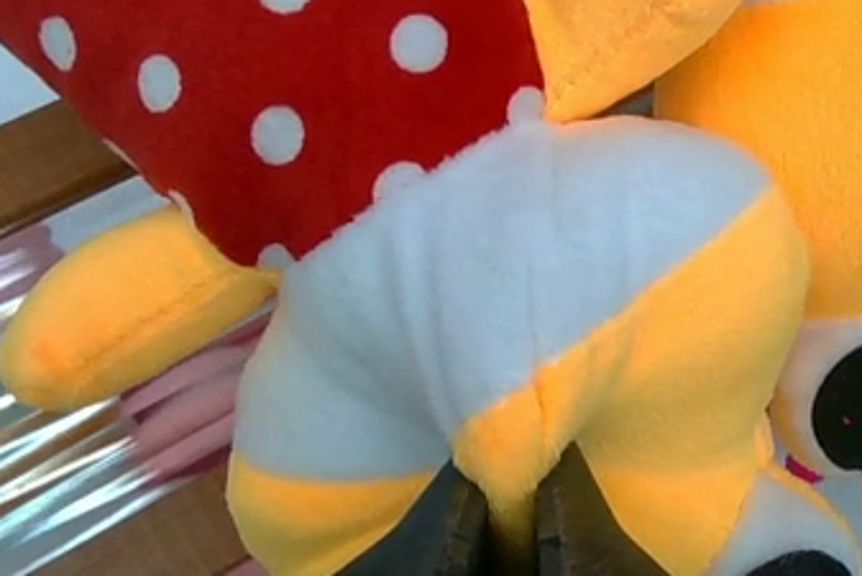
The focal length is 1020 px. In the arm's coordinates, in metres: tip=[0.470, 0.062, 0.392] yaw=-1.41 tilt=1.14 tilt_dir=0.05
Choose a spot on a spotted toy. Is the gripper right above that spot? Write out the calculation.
Spotted toy: at (477, 300)
Spot straight below the gripper: (519, 463)
Gap right in the image ≈ -0.010 m
Gap up in the image ≈ 0.018 m
Image right, in the arm's axes = (cos(yaw), sin(yaw)) = (cos(-1.41), sin(-1.41)) = (0.160, -0.987)
Image up, in the arm's axes = (-sin(yaw), cos(yaw)) = (0.987, 0.160)
Move = gap right * image right + gap up * image up = -0.010 * (0.160, -0.987) + 0.018 * (0.987, 0.160) = (0.016, 0.013) m
Goal = tip + move = (0.470, 0.062) + (0.016, 0.013) = (0.486, 0.075) m
Distance to move = sqrt(0.016^2 + 0.013^2) = 0.021 m
Lined up (within 0.02 m)? 0.021 >= 0.02, so no
